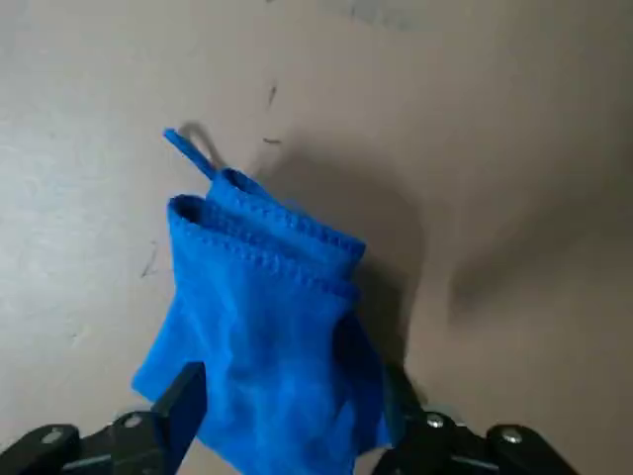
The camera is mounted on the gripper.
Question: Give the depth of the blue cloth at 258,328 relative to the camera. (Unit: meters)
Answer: 0.139 m.

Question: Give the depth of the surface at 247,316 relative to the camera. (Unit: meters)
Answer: 0.136 m.

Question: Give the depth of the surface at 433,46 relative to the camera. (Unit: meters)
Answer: 0.153 m.

